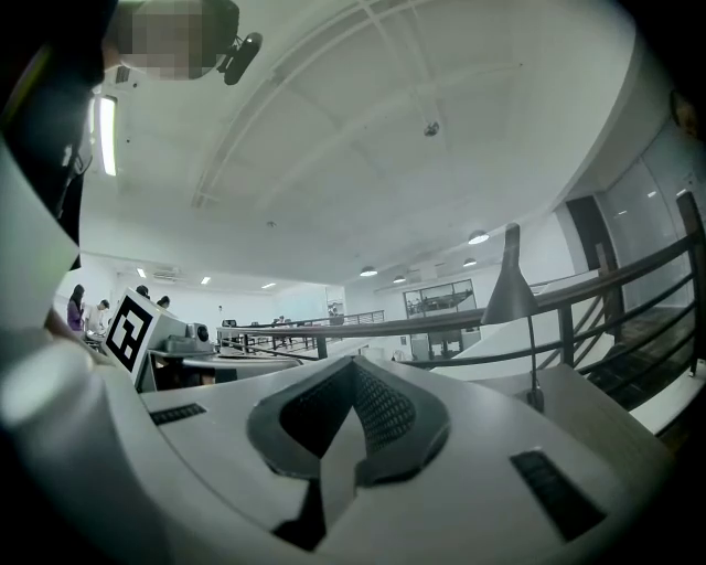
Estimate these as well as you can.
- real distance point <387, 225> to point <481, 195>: 2.80 m
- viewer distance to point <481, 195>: 3.58 m
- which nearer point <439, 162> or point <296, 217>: Point <439, 162>
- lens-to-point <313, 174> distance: 2.84 m
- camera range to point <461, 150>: 2.40 m
